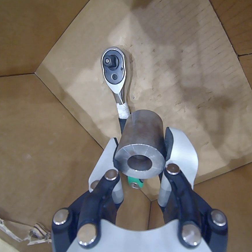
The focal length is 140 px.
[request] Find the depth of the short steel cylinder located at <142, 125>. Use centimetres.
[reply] 11.1 centimetres
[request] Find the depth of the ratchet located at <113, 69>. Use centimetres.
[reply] 15.4 centimetres
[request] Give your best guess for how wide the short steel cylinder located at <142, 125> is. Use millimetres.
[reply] 35 millimetres
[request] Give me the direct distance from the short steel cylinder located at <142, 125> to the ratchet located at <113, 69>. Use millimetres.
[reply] 83 millimetres
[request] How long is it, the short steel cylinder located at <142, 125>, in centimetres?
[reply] 5.8 centimetres
